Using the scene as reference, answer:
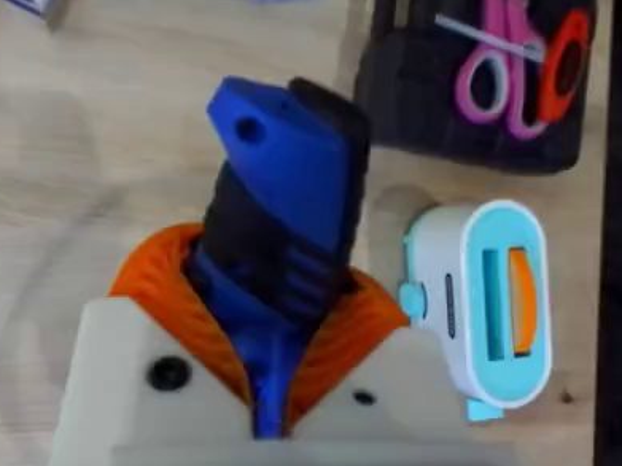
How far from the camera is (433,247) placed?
0.414 m

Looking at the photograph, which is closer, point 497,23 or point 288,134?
point 288,134

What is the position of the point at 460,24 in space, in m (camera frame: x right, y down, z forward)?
(0.099, -0.140, 0.397)

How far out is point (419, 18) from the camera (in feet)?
1.310

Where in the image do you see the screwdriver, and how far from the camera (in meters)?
[280,218], 0.164 meters

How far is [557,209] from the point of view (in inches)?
20.34

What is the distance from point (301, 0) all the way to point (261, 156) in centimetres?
31.8

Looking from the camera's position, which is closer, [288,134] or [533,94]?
[288,134]

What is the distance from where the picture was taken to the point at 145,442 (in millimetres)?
118

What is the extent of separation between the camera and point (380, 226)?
461mm

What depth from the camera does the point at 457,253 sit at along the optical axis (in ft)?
1.256

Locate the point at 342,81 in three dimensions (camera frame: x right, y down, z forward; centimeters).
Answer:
(2.4, -11.6, 45.0)

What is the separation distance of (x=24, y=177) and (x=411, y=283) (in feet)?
0.922

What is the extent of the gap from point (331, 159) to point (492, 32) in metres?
0.296

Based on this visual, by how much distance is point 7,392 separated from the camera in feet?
1.223

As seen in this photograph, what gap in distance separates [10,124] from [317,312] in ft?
0.985

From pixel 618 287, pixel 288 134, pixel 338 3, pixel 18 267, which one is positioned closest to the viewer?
pixel 288 134

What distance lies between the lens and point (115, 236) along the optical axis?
0.395m
